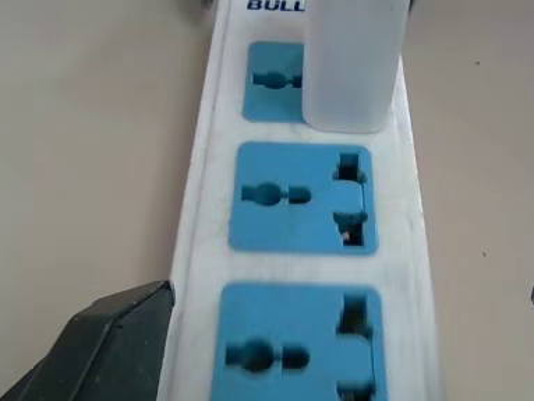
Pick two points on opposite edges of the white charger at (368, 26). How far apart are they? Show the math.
Physical size ≈ 2.1 cm
Opposite edges: (305, 25), (404, 27)
Apparent size = √((404 − 305)² + (27 − 25)²) = 99 px
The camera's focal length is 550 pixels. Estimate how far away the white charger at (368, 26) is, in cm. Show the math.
Distance = focal length × physical size ÷ apparent size = 550 × 2.1 ÷ 99 = 11.7 cm
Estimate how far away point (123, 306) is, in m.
0.085
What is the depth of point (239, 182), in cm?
13.0
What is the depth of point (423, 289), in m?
0.118
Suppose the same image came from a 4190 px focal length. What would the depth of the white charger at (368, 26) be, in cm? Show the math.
Distance = focal length × physical size ÷ apparent size = 4190 × 2.1 ÷ 99 = 88.9 cm
